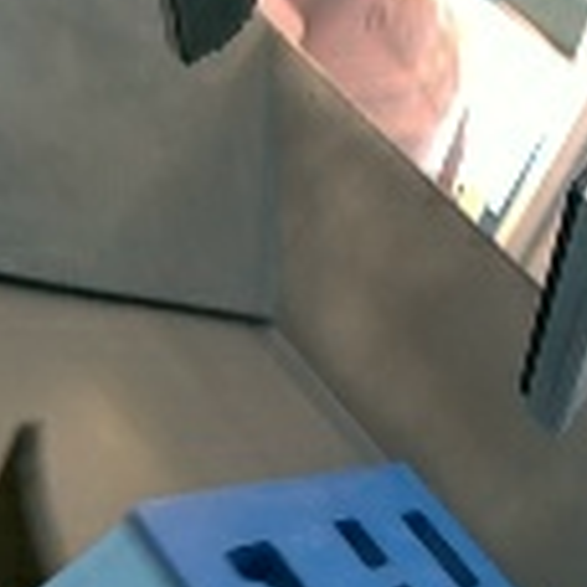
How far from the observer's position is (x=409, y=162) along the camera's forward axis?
0.645 m

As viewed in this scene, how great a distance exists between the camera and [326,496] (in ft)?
1.178

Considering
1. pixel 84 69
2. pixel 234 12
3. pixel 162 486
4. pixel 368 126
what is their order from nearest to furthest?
pixel 234 12 → pixel 162 486 → pixel 84 69 → pixel 368 126

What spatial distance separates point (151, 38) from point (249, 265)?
150 millimetres

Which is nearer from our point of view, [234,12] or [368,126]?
[234,12]

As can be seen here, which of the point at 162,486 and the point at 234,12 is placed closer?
the point at 234,12

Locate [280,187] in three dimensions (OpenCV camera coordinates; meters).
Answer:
(-0.010, -0.066, 0.681)

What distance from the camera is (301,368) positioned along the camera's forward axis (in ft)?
2.060

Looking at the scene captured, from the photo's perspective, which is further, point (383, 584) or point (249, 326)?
point (249, 326)

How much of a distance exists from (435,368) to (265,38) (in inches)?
10.25

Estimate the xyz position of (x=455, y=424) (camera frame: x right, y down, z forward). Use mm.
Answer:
(120, 73, 587)

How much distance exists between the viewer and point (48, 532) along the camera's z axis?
0.664ft

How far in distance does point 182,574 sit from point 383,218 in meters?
0.419

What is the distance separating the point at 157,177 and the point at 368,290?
183mm

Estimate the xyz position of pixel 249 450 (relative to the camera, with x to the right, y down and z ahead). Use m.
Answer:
(-0.025, 0.069, 0.471)

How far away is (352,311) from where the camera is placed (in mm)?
635

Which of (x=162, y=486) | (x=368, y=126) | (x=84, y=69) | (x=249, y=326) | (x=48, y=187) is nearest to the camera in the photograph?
(x=162, y=486)

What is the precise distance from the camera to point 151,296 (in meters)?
0.530

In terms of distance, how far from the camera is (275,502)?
0.324m

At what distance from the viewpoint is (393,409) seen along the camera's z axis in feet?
1.989

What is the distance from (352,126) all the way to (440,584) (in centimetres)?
36.6

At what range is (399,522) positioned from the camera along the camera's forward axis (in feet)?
1.279

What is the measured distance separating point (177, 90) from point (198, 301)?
114 mm
